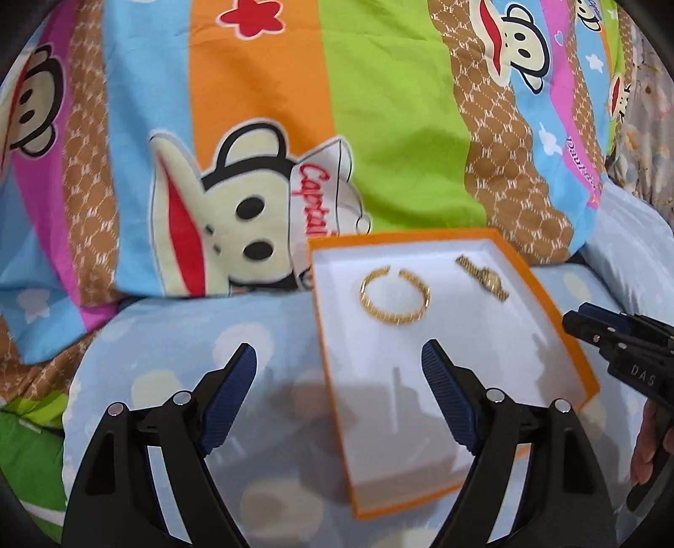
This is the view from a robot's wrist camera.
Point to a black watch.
Not visible
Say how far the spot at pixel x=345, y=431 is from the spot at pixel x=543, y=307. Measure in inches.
Around 8.0 inches
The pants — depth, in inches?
Not in this picture
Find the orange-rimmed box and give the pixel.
x=544, y=304
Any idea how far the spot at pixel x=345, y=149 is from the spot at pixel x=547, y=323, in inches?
Around 9.7 inches
